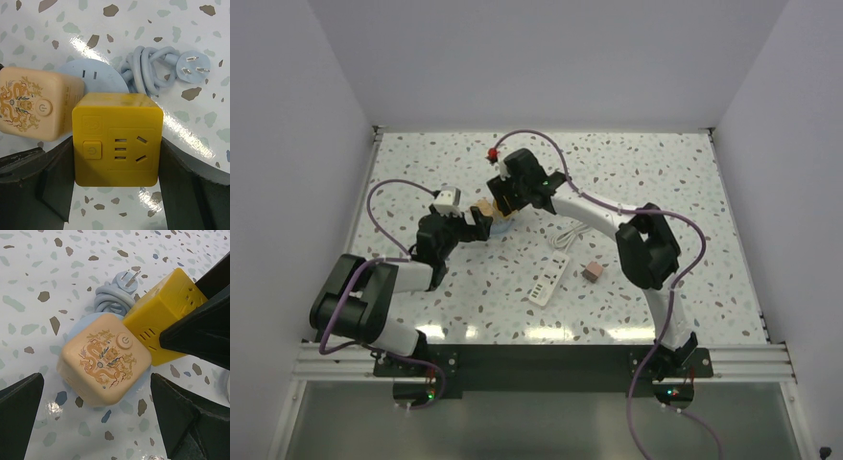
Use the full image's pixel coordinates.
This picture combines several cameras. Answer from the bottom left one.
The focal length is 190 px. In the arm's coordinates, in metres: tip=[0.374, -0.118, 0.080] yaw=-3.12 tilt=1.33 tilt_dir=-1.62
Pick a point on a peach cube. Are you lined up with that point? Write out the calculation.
Peach cube: at (103, 359)
Where the gripper would land, going straight down: (96, 377)
Error right in the image ≈ 0.001 m
Error up in the image ≈ 0.007 m
Image right, in the arm's axes = (cos(yaw), sin(yaw)) = (cos(-3.12), sin(-3.12)) = (-1.000, -0.022)
Image up, in the arm's axes = (-sin(yaw), cos(yaw)) = (0.022, -1.000)
Move = error right × image right + error up × image up = 0.001 × (-1.000, -0.022) + 0.007 × (0.022, -1.000) = (-0.001, -0.007) m
New position = tip + move = (0.374, -0.118) + (-0.001, -0.007) = (0.373, -0.125) m
Length of the move = √((-0.001)² + (-0.007)²) = 0.007 m
Lined up (within 0.02 m)? 0.007 < 0.02, so yes
